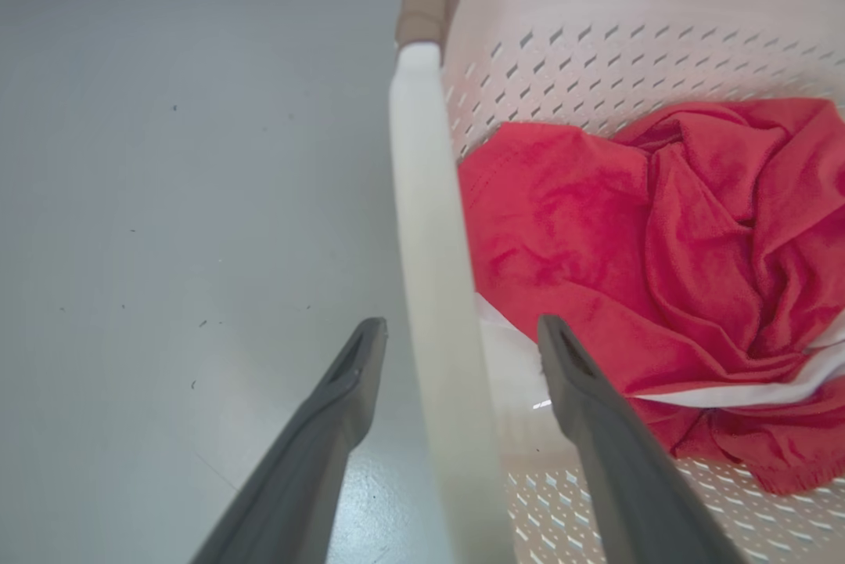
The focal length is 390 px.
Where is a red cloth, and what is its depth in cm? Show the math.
Position in the image: (690, 233)
Endpoints: (671, 107), (695, 456)
Span in pixels = √((695 - 671)² + (456 - 107)²) = 350 px
Actual span ≈ 17.5 cm
Distance = focal length × actual span / span in pixels = 390 × 17.5 / 350 = 19.5 cm
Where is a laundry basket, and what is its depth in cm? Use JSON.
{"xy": [579, 63], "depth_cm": 15.5}
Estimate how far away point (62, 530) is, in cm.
20.6
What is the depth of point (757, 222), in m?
0.17
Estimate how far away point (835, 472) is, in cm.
17.0
